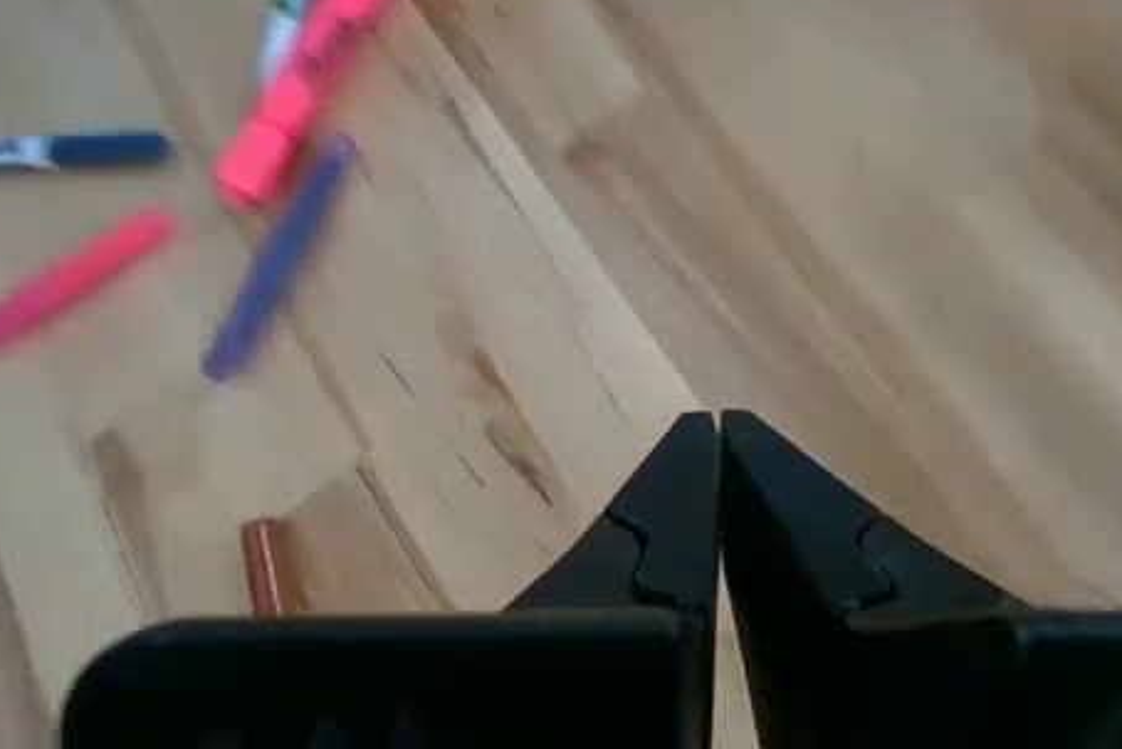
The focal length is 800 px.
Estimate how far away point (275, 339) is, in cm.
26.0
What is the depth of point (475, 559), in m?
0.227
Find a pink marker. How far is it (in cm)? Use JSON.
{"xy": [53, 290], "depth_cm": 27.8}
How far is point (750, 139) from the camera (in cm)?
23.9
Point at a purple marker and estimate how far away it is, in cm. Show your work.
Position in the image: (282, 250)
Edges: (213, 379), (345, 135)
Size in pixels = √((345 - 213)² + (379 - 135)²) = 277 px
Physical size ≈ 9.1 cm
Depth = focal length × physical size / size in pixels = 800 × 9.1 / 277 = 26.3 cm
